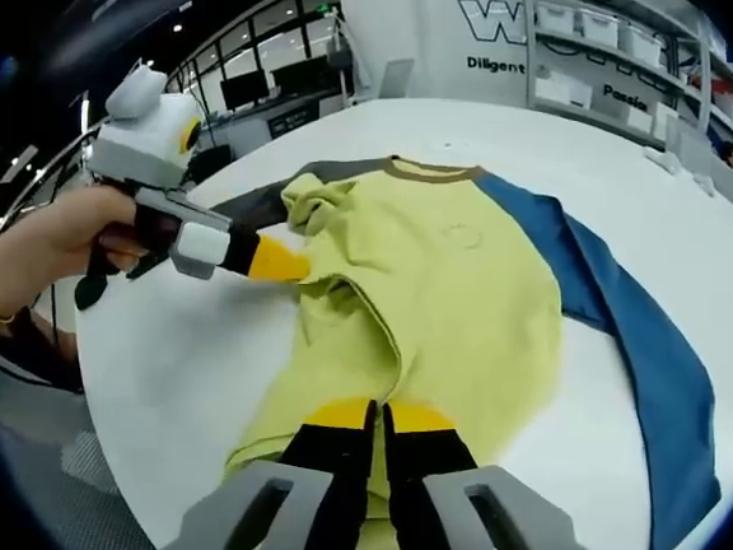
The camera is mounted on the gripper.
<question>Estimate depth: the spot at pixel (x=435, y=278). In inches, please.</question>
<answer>7.5</answer>
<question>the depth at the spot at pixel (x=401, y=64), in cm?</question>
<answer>162.2</answer>
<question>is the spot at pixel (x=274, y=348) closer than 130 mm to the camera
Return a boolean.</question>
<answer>false</answer>
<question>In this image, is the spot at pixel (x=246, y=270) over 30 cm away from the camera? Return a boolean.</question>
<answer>false</answer>
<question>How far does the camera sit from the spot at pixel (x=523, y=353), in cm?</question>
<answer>13.3</answer>
